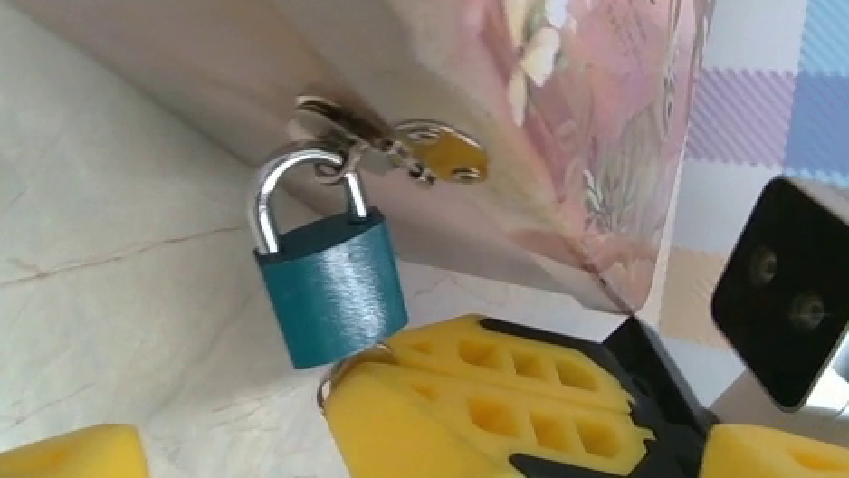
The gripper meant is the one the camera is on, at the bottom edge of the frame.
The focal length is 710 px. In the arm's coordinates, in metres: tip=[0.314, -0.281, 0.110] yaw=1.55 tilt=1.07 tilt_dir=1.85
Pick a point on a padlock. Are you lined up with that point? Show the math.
Padlock: pixel (330, 268)
Going straight down, the gripper lands at: (20, 333)
Gap right in the picture: about 0.023 m
Gap up in the picture: about 0.016 m
Picture right, in the arm's axes = (cos(yaw), sin(yaw)) = (cos(1.55), sin(1.55)) = (0.021, 1.000)
Picture up, in the arm's axes = (-sin(yaw), cos(yaw)) = (-1.000, 0.021)
Move = gap right * picture right + gap up * picture up = 0.023 * (0.021, 1.000) + 0.016 * (-1.000, 0.021) = (-0.016, 0.023) m
New position = tip + move = (0.314, -0.281) + (-0.016, 0.023) = (0.298, -0.258) m
Length of the move = sqrt((-0.016)^2 + 0.023^2) = 0.028 m
Lined up (within 0.02 m)? 0.028 >= 0.02, so no
